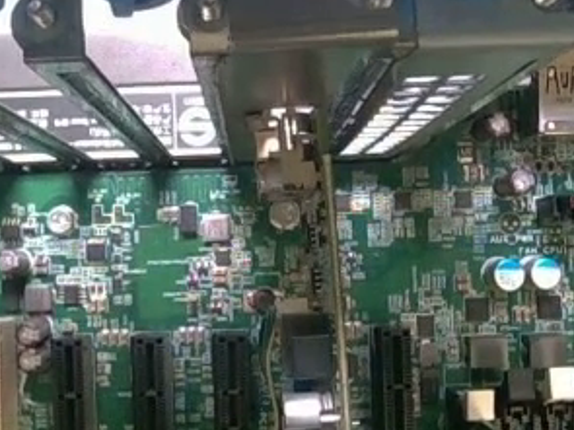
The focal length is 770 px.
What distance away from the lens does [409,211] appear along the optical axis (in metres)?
0.204

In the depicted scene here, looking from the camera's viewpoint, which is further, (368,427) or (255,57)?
(368,427)

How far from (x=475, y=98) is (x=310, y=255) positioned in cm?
8.4

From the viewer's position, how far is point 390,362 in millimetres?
194

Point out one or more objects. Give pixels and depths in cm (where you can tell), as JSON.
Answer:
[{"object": "green motherboard", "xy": [127, 248], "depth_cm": 20.0}, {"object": "gpu", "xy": [306, 345]}]

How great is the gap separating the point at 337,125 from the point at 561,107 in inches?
2.88

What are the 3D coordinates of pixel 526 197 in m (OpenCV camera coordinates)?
(0.062, -0.004, 0.205)

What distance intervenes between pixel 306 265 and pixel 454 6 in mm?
115

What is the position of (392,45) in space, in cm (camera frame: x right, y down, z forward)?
(1.3, -2.1, 9.6)

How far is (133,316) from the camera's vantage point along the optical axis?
19.9 cm

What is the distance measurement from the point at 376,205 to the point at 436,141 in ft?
0.076

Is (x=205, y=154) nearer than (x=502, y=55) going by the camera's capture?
No

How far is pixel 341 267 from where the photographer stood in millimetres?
202

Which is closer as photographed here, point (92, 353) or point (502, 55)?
point (502, 55)

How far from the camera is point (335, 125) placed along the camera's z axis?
146mm

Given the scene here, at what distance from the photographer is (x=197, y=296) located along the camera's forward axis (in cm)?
20.0

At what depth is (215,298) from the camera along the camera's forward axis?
0.200 meters

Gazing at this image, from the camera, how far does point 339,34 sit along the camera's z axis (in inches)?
3.70
